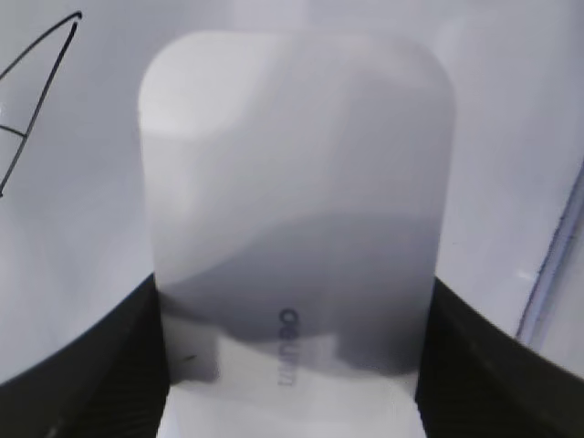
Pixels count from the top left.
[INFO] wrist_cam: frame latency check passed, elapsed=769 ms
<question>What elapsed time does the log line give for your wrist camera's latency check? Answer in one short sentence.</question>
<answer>The log line gives an elapsed time of 769 ms.</answer>
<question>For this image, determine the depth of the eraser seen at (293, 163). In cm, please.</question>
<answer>8.7 cm</answer>
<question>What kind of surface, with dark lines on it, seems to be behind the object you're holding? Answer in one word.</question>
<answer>Whiteboard</answer>
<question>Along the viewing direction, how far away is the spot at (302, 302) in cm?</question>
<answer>9.7 cm</answer>
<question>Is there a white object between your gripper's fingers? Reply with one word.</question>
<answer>Yes</answer>
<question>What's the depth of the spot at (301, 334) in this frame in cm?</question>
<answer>9.9 cm</answer>
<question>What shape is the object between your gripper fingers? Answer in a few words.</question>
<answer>A rectangle with rounded corners</answer>
